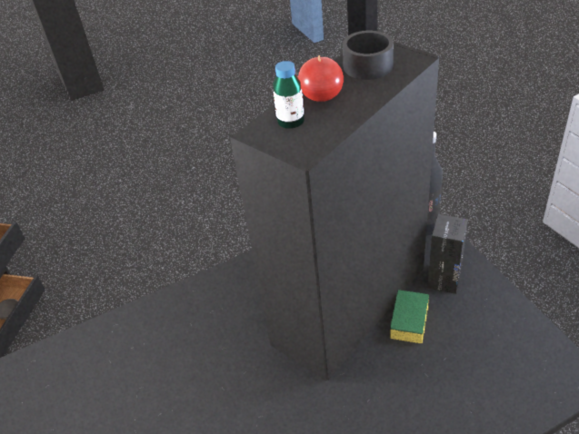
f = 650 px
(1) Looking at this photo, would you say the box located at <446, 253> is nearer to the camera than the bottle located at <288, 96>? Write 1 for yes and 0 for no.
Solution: 0
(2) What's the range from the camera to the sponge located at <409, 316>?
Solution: It's roughly 1.46 meters from the lens.
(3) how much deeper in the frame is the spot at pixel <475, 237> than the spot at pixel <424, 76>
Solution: It's 1.69 meters deeper.
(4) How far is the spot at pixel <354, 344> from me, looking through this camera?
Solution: I'd say 1.45 meters.
